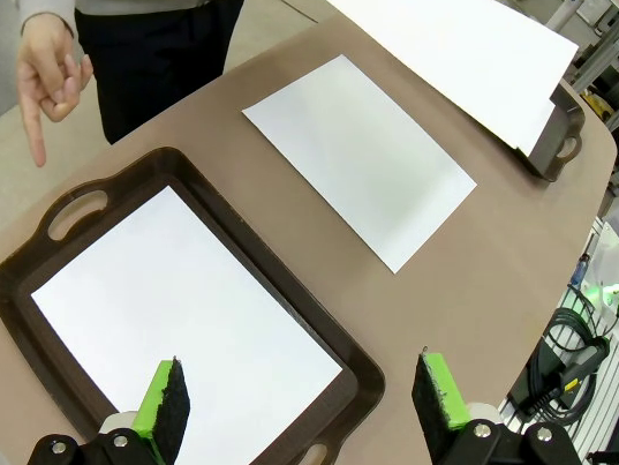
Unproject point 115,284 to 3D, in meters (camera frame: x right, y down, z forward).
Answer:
(-0.213, 0.057, 0.423)

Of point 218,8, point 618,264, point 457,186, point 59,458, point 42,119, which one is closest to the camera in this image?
point 59,458

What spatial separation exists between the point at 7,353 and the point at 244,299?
28.8 centimetres

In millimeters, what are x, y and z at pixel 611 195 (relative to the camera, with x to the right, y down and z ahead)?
(1725, -215, 1927)

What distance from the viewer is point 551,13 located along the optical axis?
105.61 inches

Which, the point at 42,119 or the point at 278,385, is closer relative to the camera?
the point at 278,385

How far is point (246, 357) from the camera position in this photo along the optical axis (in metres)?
0.431

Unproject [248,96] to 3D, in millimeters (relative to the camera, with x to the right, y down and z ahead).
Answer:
(-84, -191, 560)

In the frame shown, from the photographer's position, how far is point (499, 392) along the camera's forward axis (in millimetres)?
490

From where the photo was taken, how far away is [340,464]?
41.5 cm

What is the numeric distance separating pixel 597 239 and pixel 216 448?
917mm

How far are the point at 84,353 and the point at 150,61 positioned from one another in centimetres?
49.8

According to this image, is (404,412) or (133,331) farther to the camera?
(404,412)

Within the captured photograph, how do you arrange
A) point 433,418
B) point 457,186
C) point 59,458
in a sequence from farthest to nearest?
point 457,186, point 433,418, point 59,458

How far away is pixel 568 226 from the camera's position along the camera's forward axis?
629 millimetres

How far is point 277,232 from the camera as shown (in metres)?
0.497

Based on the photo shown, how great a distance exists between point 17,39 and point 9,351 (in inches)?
75.49

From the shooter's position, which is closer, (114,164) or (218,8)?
(114,164)

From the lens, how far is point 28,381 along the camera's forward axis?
36.4cm

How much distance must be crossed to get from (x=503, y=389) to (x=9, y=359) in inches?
24.24

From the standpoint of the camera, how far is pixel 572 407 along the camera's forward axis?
0.663 m

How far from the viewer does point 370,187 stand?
55.2 centimetres

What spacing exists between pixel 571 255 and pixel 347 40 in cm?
52.2
